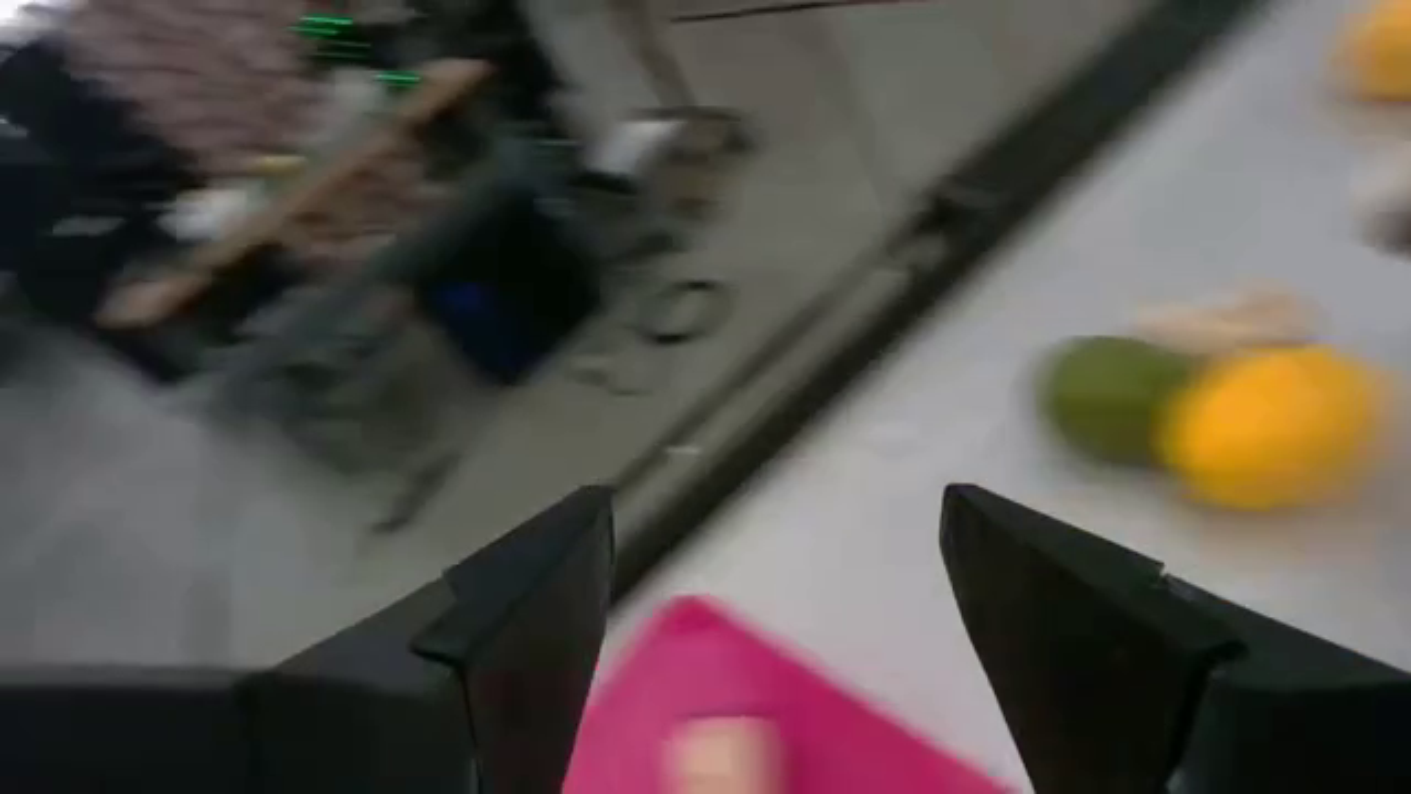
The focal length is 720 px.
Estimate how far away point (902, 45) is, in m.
2.745
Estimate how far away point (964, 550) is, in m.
0.098
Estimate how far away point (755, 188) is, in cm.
253.2
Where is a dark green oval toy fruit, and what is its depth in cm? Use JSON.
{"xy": [1114, 378], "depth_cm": 27.7}
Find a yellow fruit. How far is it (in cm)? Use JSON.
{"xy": [1275, 422], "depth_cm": 23.4}
